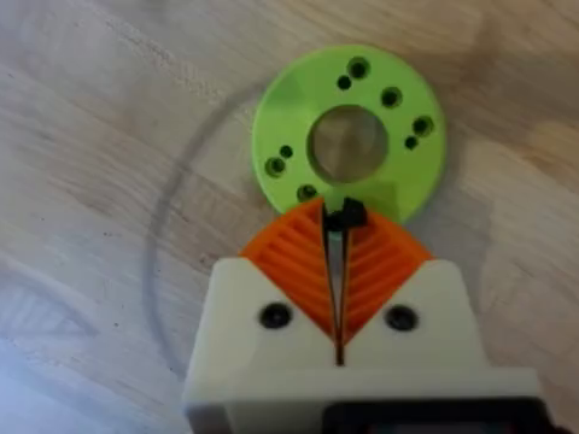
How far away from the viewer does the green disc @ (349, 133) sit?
The camera is 21.0 cm from the green disc @ (349, 133).
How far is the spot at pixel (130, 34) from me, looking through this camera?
The camera is 21.4 cm from the spot at pixel (130, 34).
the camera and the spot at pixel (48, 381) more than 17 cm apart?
yes
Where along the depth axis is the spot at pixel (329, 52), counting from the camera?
I'd say 18.9 cm.
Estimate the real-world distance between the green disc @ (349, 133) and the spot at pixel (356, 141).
Roughly 0.5 cm.
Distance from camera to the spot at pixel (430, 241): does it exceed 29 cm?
no
